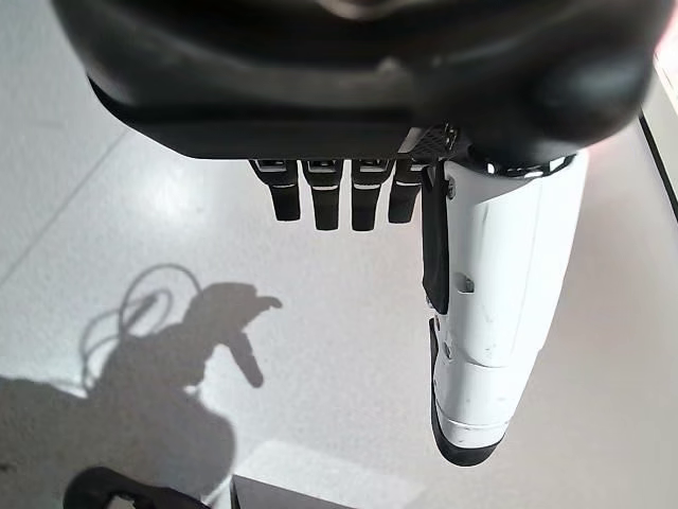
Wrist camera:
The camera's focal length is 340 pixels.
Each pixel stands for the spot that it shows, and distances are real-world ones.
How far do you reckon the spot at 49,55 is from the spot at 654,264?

I'd say 1648 mm.

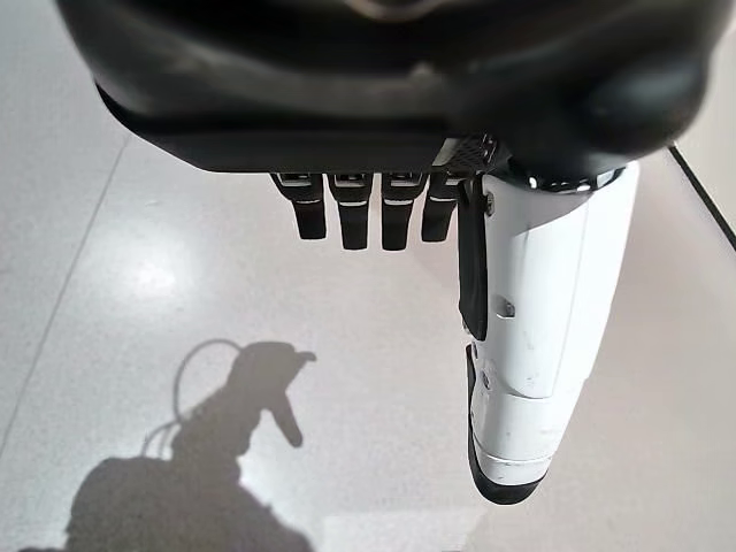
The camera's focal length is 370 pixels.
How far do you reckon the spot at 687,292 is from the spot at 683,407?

I'd say 366 mm.

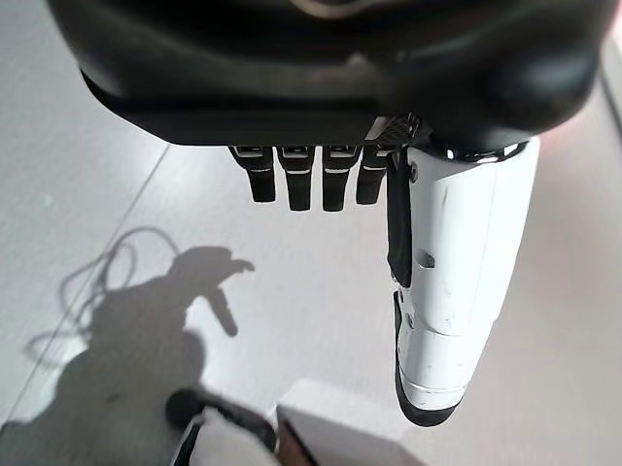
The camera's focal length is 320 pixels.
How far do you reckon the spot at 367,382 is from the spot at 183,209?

I'd say 461 mm.

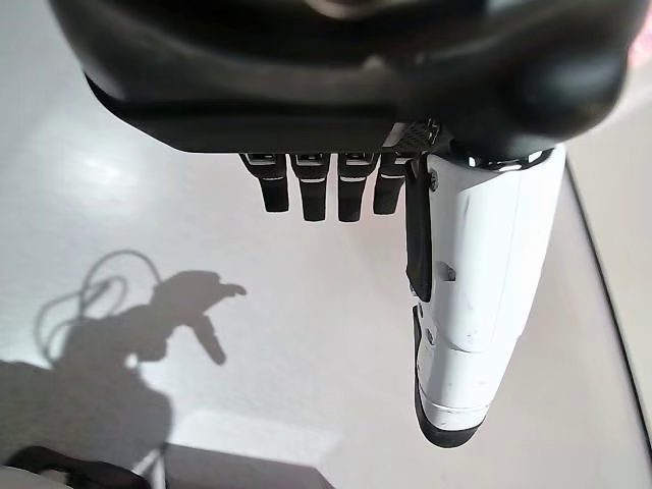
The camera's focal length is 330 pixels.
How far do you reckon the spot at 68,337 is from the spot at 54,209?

I'd say 203 mm.

